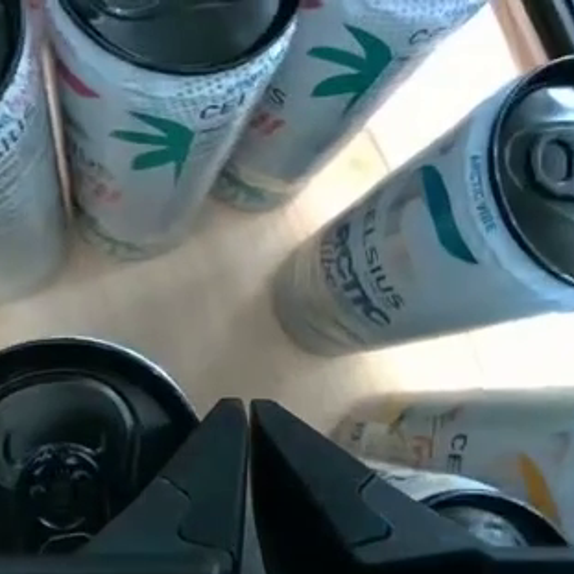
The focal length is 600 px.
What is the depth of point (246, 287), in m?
0.28
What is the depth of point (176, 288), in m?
0.27
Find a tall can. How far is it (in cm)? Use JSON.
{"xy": [538, 218], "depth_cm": 12.7}
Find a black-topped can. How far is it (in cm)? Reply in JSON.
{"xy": [52, 430], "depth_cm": 10.7}
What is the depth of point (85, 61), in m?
0.12
